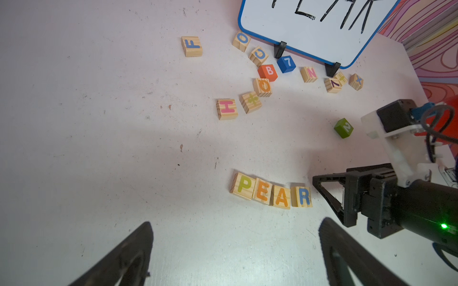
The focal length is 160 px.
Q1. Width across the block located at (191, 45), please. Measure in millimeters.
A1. My estimate is 32 millimeters.

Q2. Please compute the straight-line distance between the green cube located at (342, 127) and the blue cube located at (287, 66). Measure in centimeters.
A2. About 17 centimeters.

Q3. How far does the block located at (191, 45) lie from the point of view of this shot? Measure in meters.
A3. 0.28 meters, roughly.

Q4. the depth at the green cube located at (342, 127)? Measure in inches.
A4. 13 inches from the camera.

